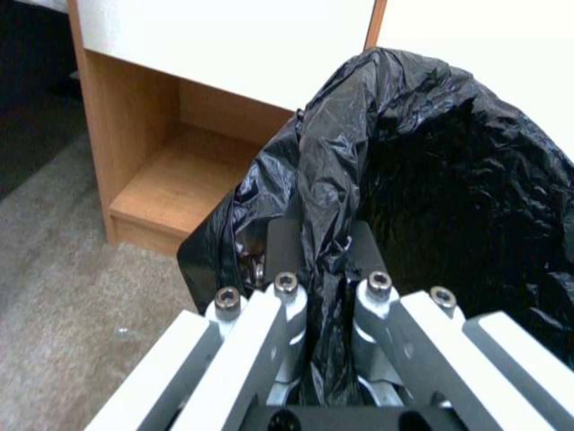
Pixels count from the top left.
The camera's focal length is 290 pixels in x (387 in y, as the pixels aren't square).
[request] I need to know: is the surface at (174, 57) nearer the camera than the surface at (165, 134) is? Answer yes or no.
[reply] yes
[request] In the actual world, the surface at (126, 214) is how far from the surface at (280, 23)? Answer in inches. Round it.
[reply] approx. 14 inches
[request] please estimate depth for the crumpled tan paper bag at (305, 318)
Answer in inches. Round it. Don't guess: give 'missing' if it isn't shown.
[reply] missing
